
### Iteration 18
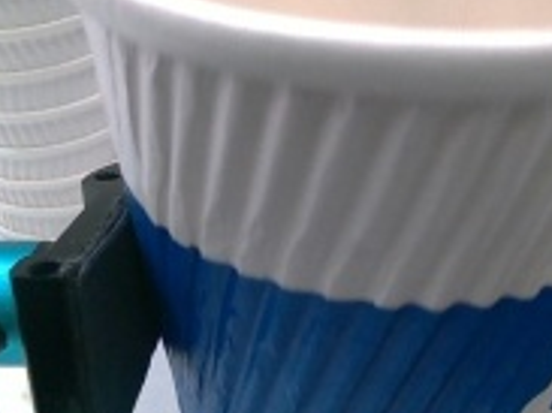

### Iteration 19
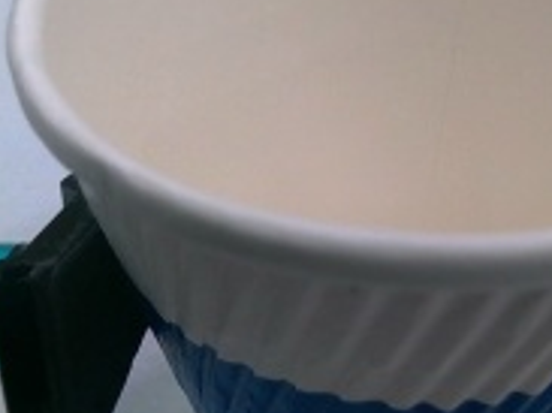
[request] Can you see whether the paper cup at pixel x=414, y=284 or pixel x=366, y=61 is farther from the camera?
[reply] pixel x=366, y=61
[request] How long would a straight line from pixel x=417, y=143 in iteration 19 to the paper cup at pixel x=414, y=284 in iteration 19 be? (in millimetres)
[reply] 59
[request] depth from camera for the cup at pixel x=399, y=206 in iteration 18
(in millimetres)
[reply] 52
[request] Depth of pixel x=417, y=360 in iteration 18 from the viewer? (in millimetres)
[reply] 63
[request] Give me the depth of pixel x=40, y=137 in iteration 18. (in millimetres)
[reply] 219
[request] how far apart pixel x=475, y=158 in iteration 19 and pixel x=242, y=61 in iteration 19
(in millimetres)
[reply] 38
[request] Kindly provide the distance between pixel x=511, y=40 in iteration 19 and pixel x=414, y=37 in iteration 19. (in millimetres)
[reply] 14
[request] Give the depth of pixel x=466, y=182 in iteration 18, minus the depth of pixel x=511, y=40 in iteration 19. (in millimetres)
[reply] -39
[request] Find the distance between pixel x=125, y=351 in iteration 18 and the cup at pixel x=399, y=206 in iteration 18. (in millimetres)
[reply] 48
